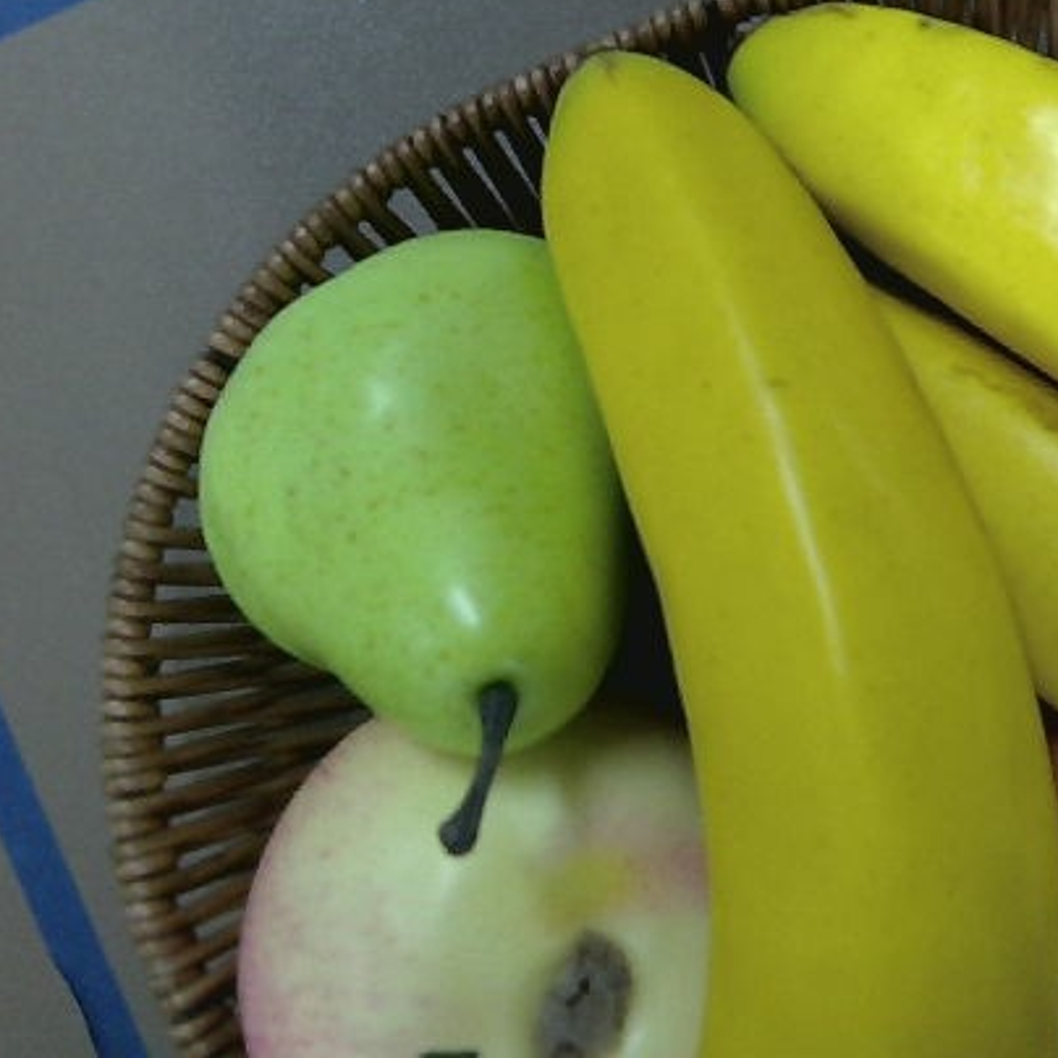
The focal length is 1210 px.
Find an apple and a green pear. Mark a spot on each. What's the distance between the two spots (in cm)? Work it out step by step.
Apple: pixel (553, 941), depth: about 16.0 cm
Green pear: pixel (409, 488), depth: about 16.0 cm
Gap across the image: about 6.3 cm
Depth gap = 16.0 - 16.0 = 0.0 cm
Straight-line distance = sqrt(gap across the image^2 + depth gap^2) = sqrt(6.3^2 + 0.0^2) = 6.3 cm
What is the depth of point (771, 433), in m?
0.142
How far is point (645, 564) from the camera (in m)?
0.172
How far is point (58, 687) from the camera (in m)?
0.240
